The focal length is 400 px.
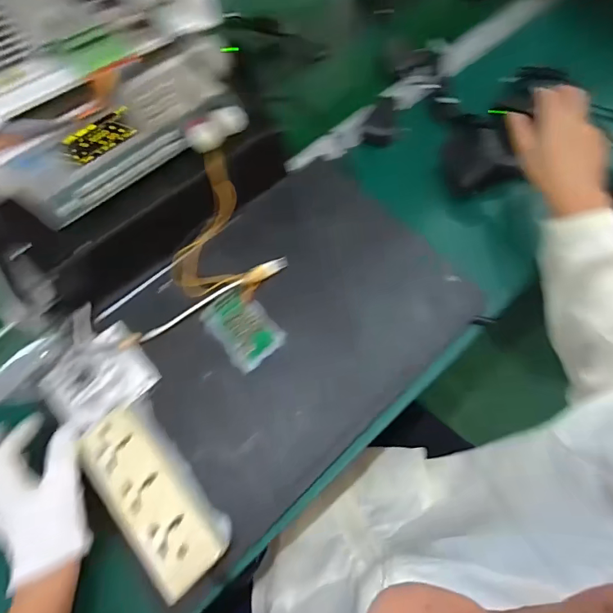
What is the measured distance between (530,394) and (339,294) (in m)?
0.622

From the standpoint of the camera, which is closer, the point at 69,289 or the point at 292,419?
the point at 292,419

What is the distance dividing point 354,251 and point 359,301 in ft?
0.231

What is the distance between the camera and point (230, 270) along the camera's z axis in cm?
57.5

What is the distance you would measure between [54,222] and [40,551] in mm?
286

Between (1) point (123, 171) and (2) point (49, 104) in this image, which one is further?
(1) point (123, 171)

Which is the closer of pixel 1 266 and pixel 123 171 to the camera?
pixel 123 171

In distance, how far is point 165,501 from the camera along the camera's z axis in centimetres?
40.3

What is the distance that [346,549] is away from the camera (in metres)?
0.503

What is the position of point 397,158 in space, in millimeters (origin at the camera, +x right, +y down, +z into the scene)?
(127, -206, 531)

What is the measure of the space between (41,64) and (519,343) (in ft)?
3.067

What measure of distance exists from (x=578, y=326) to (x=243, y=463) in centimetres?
37.6

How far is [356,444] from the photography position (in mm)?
447

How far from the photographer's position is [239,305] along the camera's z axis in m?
0.476

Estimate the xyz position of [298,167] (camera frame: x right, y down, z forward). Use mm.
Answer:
(-8, -196, 553)

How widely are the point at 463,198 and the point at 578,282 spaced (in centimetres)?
17.8

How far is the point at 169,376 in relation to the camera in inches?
18.40

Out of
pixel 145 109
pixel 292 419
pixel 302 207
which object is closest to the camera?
pixel 145 109

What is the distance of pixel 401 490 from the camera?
1.661ft

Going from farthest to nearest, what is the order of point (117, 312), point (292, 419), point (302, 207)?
point (302, 207) > point (117, 312) > point (292, 419)

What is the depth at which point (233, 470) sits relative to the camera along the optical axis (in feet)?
1.413

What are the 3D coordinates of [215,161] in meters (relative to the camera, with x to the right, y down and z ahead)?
(-0.101, -0.166, 0.457)

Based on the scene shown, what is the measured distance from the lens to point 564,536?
0.280 metres
